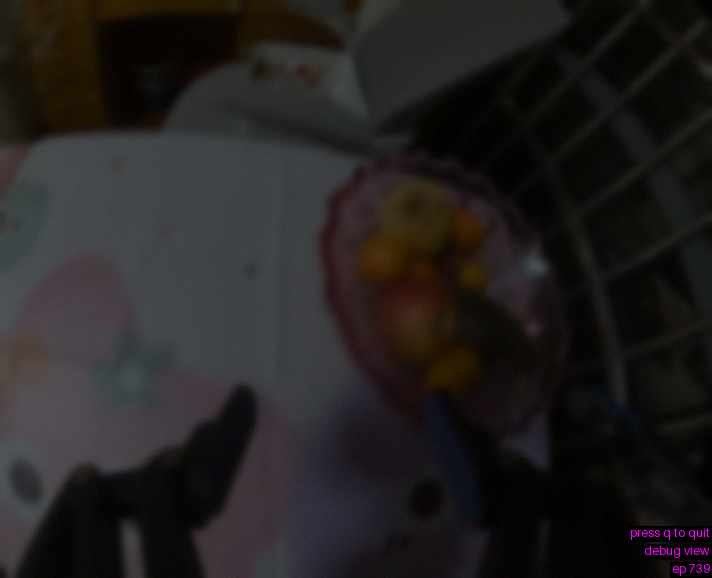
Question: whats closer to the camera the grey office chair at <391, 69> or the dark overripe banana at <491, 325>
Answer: dark overripe banana

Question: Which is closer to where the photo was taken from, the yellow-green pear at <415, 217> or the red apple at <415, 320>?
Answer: red apple

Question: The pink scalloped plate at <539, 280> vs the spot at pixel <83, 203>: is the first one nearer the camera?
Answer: no

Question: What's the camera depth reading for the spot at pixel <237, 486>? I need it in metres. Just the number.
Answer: 0.20

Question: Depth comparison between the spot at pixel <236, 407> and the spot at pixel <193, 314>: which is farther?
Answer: spot at pixel <193, 314>

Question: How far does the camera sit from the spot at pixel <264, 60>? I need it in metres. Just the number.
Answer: 0.65

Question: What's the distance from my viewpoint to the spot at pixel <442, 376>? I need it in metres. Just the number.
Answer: 0.23

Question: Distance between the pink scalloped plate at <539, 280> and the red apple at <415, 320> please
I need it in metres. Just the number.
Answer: 0.20

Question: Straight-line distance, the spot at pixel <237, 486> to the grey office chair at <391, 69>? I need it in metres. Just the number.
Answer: 0.68

